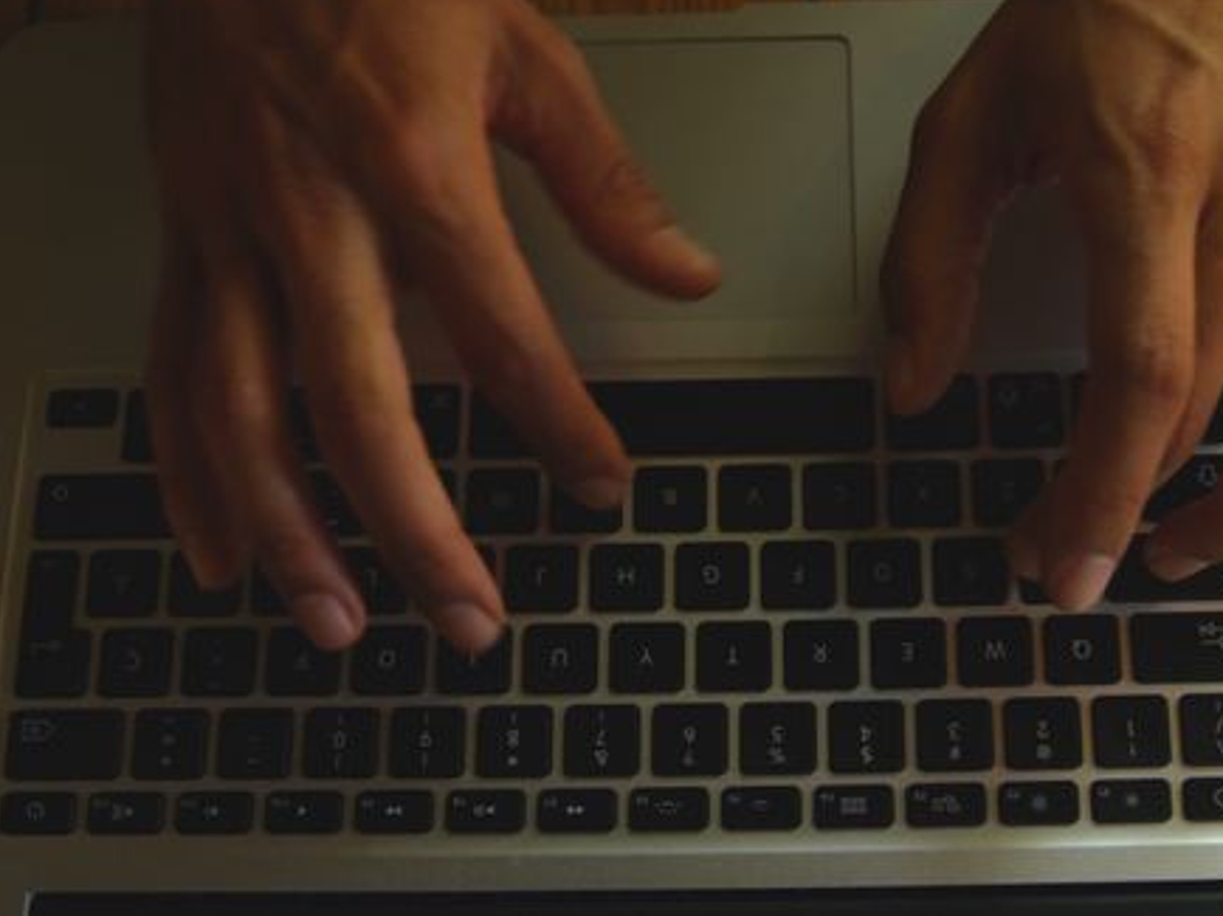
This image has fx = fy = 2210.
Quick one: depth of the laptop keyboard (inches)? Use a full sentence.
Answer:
In this image, the depth of the laptop keyboard is roughly 18.7 in.
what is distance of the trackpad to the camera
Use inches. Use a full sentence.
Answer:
The range from the camera to the trackpad is 19.7 in.
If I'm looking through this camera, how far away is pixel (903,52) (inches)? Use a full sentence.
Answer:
Pixel (903,52) is at a depth of 20.0 in.
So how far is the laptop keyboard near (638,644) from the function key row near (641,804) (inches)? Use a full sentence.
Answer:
The Euclidean distance from the laptop keyboard near (638,644) to the function key row near (641,804) measures 1.3 in.
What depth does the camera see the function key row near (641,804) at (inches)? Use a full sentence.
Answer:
From the viewpoint of this photo, the function key row near (641,804) is 18.5 in away.
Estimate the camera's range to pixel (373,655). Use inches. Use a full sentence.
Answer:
Measured from the camera, pixel (373,655) is 18.8 in away.
